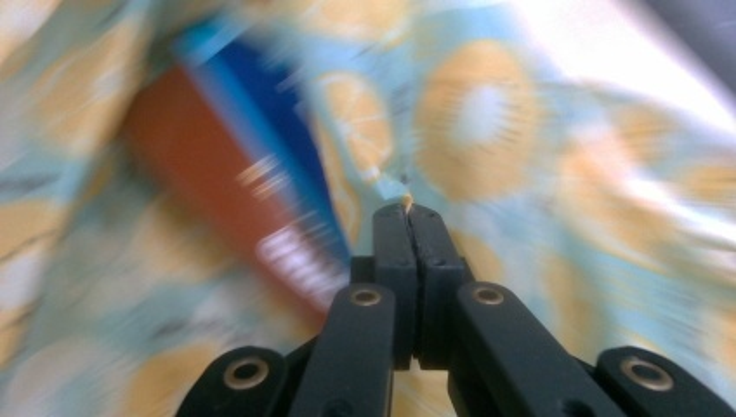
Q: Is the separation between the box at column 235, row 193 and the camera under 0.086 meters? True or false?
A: False.
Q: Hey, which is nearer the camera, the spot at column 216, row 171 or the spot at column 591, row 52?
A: The spot at column 216, row 171.
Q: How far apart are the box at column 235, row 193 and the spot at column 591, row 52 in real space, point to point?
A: 0.284 meters.
